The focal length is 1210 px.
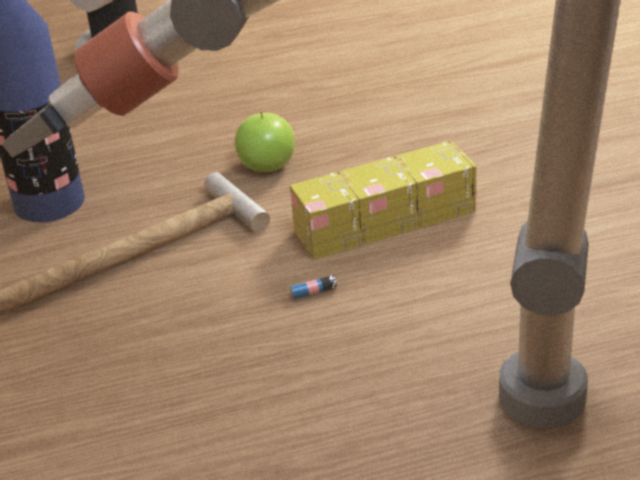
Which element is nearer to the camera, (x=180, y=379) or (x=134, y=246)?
(x=180, y=379)

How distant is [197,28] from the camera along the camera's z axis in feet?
3.414

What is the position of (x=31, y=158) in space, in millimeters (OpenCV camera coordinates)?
(-338, -95, 1415)

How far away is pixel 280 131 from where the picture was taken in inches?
58.63

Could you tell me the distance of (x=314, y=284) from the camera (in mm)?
1314

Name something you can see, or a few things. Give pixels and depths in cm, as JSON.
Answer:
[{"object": "battery", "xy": [313, 287], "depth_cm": 131.3}]

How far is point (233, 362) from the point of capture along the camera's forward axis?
124.0cm

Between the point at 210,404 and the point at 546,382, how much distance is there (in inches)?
12.88

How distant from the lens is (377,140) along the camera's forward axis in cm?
157.2

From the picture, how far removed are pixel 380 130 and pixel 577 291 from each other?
602 millimetres

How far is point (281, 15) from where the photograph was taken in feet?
6.207

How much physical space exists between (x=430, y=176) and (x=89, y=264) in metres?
0.398

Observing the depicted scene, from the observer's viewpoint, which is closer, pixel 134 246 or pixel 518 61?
pixel 134 246

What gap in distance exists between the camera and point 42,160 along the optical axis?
142.0cm

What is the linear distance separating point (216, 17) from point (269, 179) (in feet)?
1.632

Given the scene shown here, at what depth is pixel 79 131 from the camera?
1640 millimetres

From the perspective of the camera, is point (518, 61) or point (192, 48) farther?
point (518, 61)

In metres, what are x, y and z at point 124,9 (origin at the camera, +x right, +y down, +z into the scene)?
(-0.280, -0.330, 1.731)
